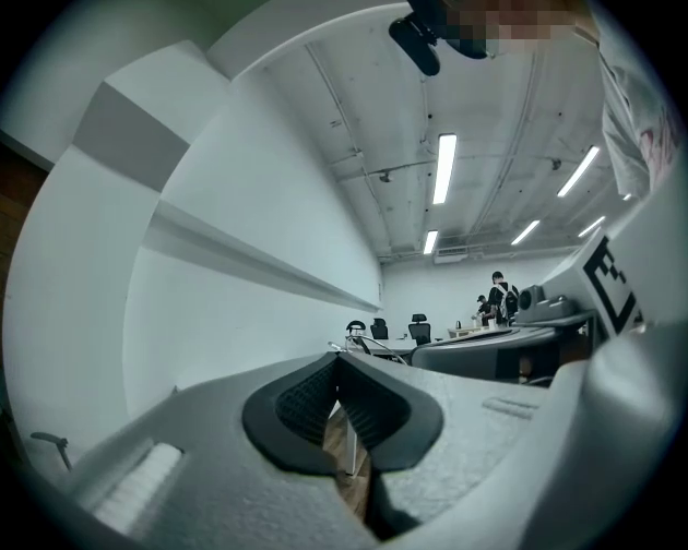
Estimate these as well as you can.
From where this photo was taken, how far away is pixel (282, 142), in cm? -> 107.2 cm
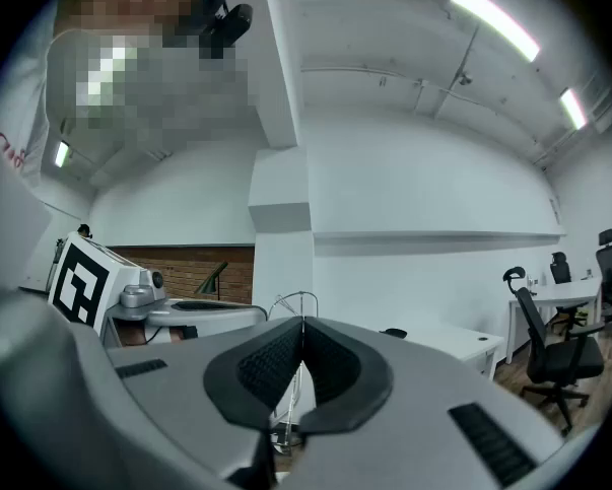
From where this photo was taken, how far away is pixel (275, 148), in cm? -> 109.8 cm
